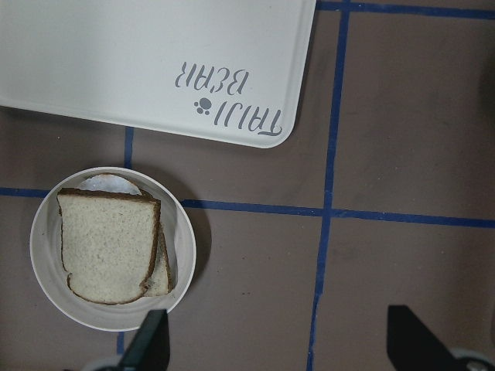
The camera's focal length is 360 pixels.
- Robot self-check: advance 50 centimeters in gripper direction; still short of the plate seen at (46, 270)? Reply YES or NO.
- NO.
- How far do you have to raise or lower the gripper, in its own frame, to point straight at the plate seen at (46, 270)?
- Down 7.7 centimeters.
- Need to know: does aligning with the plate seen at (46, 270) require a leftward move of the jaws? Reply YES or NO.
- YES.
